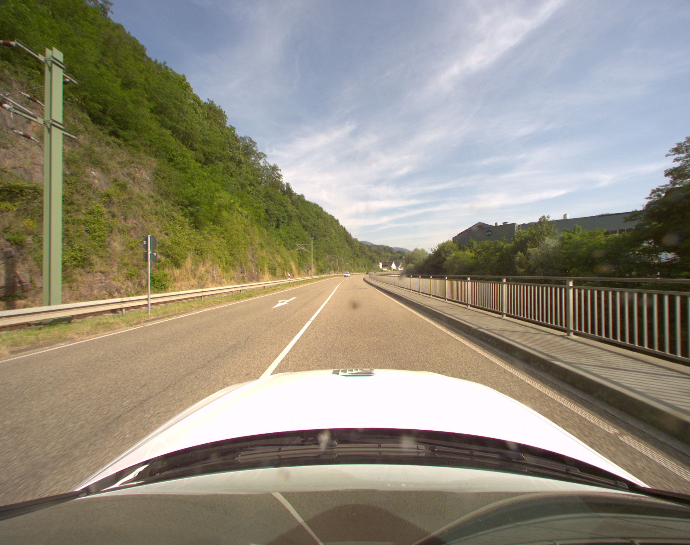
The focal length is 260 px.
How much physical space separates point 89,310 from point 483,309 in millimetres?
11930

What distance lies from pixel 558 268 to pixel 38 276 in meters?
45.6

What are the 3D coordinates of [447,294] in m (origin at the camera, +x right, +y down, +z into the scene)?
(4.52, 1.10, 11.92)

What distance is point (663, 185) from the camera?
2725cm

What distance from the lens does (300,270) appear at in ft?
239

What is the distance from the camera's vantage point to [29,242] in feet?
38.4

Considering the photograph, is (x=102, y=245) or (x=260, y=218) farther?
(x=260, y=218)

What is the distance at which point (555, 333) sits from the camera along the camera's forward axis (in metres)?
5.47

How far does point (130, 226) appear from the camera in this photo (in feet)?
60.9

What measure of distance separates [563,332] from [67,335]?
11.2m

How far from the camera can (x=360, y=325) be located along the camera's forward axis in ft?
24.4

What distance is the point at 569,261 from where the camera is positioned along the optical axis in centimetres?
3228

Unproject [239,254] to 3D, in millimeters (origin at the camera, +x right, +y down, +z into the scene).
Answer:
(-15066, -2273, 35339)

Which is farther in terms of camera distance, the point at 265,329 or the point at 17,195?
the point at 17,195

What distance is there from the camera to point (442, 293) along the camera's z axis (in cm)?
1251

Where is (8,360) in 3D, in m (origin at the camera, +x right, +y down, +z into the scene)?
(-6.14, 1.59, 4.64)

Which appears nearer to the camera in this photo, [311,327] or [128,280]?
[311,327]

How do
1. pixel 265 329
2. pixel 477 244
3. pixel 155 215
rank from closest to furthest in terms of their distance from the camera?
pixel 265 329 < pixel 155 215 < pixel 477 244

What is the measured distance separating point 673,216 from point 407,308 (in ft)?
106

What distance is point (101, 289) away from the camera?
15.0 metres

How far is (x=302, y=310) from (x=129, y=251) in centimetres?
1540

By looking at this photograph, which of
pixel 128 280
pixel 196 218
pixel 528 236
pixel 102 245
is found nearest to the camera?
pixel 102 245

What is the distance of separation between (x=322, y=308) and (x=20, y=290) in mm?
13472
